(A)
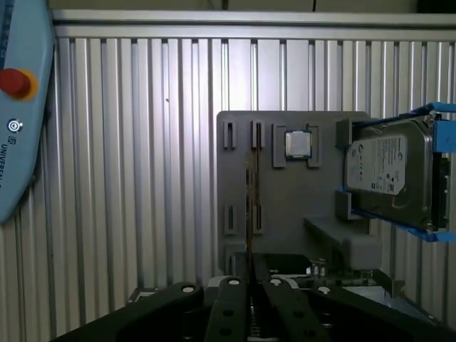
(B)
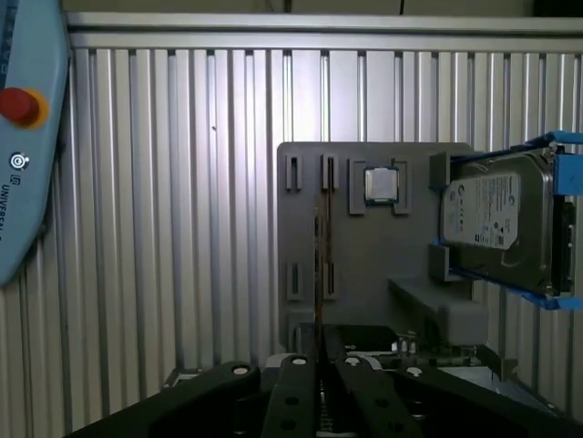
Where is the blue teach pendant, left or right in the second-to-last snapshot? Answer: left
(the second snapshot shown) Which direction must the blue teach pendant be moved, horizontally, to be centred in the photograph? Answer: right
